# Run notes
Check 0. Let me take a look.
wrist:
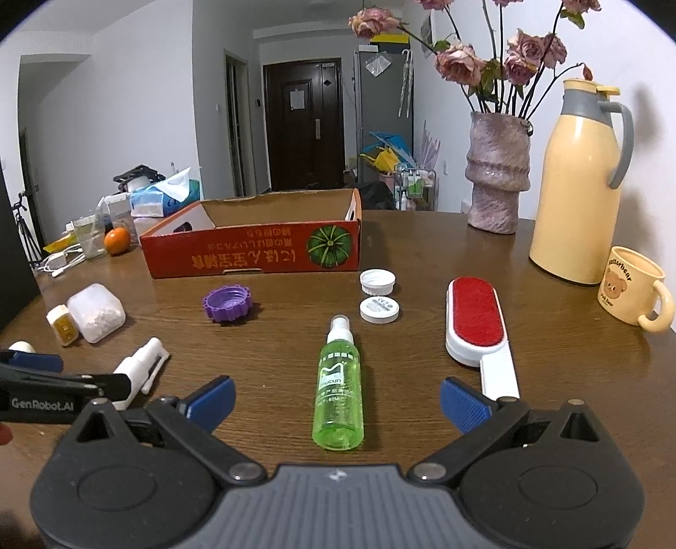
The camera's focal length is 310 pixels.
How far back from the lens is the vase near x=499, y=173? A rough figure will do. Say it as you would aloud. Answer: Forty-nine centimetres
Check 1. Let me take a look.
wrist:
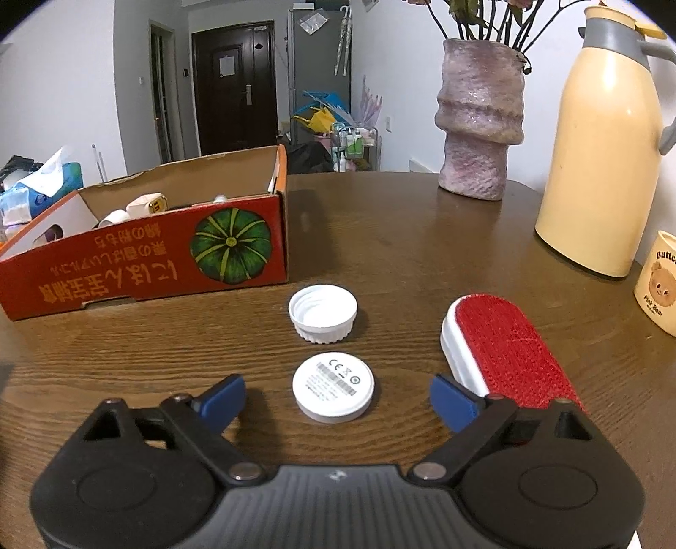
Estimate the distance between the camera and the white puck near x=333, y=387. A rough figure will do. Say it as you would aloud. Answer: Fifteen centimetres
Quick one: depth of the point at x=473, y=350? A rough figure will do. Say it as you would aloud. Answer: Fourteen centimetres
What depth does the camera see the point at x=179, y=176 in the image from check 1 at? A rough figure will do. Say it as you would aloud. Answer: Thirty-six centimetres
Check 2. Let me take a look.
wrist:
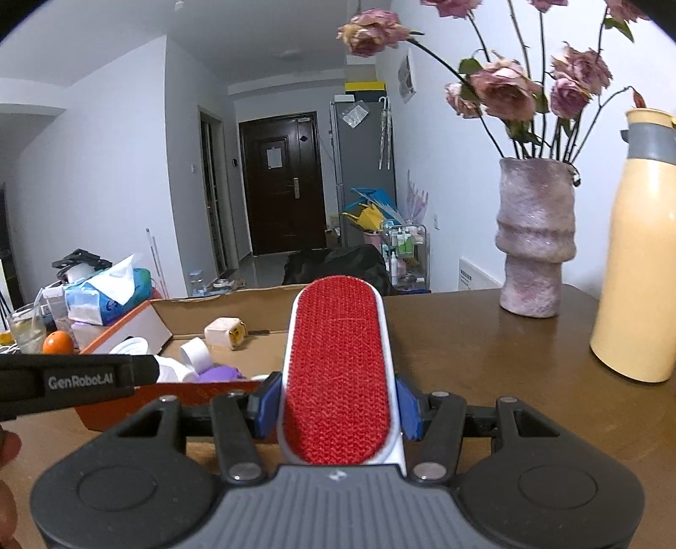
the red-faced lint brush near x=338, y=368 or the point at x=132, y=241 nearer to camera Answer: The red-faced lint brush near x=338, y=368
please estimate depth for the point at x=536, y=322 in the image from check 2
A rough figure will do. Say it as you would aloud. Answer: Forty-one centimetres
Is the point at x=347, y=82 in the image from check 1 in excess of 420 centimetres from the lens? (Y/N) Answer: N
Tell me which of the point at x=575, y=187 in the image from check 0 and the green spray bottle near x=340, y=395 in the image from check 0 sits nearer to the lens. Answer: The green spray bottle near x=340, y=395 in the image from check 0
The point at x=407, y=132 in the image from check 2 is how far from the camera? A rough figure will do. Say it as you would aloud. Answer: Two hundred eleven centimetres
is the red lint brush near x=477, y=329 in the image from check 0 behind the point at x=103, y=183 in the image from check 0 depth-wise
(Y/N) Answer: N
